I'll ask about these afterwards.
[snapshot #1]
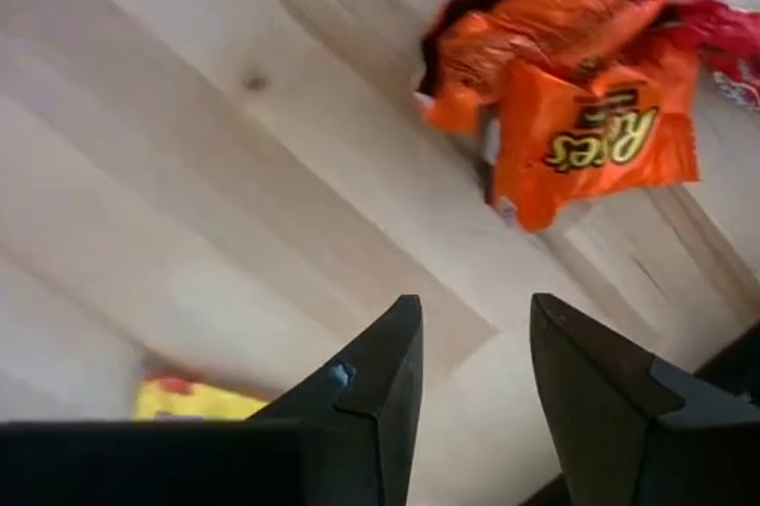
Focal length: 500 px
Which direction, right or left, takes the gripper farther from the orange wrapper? Left.
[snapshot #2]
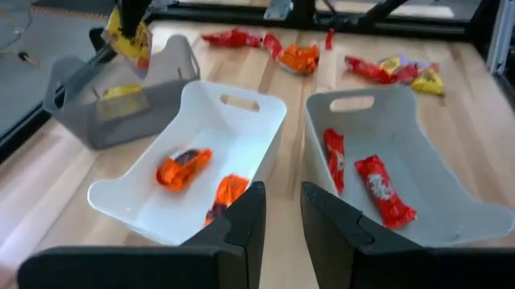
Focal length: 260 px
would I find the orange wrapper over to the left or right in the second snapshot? Left.
